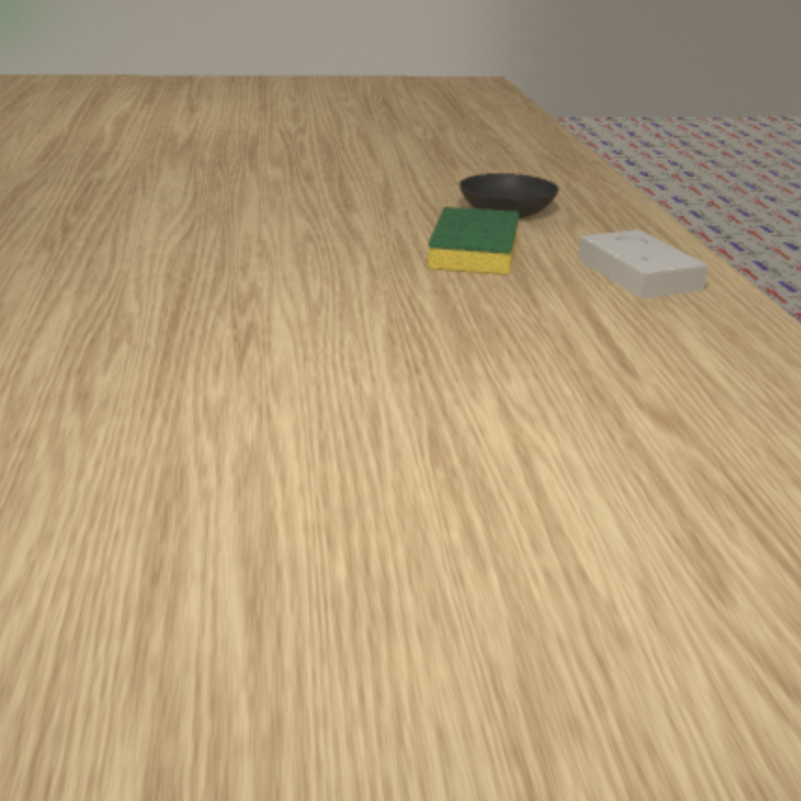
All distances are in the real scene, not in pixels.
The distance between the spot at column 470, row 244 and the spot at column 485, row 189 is 227 mm.
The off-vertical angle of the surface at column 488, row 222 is 90°.
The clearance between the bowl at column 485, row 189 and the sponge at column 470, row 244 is 28 mm.
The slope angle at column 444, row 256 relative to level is 89°.
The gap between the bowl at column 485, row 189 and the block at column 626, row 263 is 104 mm.
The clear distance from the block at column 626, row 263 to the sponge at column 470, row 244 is 60 mm.
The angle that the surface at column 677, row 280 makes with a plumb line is 0°.
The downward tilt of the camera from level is 27°.
